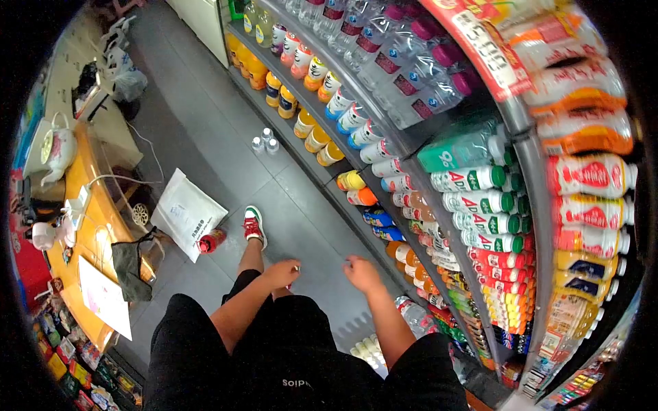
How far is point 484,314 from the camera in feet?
2.079

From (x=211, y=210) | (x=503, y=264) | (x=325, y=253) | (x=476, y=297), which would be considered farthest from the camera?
(x=325, y=253)

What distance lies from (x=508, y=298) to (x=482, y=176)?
455 mm

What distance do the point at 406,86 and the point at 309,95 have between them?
44.7 cm

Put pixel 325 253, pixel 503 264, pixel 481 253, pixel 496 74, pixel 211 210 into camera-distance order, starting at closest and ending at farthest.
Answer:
1. pixel 496 74
2. pixel 503 264
3. pixel 481 253
4. pixel 211 210
5. pixel 325 253

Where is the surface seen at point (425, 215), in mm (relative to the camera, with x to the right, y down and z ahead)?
(329, 13, 675)

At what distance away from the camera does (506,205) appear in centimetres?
31.5

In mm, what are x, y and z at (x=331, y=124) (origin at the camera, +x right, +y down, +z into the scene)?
(3, -312, 707)

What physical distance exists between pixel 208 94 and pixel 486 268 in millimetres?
1631

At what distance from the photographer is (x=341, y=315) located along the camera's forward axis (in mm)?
1397

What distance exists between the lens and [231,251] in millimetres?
1129

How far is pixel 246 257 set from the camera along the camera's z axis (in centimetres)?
89.4

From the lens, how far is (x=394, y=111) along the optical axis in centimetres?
41.2

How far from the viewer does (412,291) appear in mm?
1302

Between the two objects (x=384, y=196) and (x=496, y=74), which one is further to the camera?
(x=384, y=196)

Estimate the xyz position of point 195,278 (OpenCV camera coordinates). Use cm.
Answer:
(-90.8, 45.2, 115.7)

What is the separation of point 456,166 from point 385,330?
378mm

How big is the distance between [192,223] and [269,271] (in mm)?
786

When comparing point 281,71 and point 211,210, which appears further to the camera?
point 211,210

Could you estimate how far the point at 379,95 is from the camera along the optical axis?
16.04 inches

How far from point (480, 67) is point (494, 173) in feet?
0.687

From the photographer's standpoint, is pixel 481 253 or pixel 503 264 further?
pixel 481 253

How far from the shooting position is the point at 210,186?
106.2 centimetres
